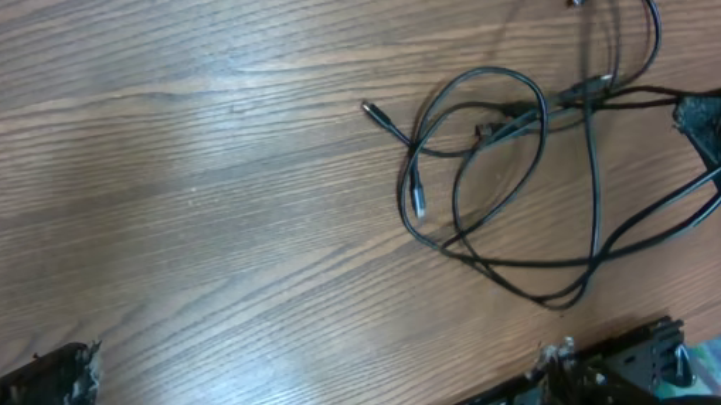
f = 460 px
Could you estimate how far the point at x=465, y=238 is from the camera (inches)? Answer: About 18.0 in
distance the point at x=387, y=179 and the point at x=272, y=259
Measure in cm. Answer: About 12.5 cm
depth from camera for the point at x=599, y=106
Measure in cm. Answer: About 49.2 cm
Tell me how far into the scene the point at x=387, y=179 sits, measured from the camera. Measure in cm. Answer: About 41.8 cm
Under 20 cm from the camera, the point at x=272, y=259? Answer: Nope
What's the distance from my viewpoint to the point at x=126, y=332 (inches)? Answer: About 14.0 in
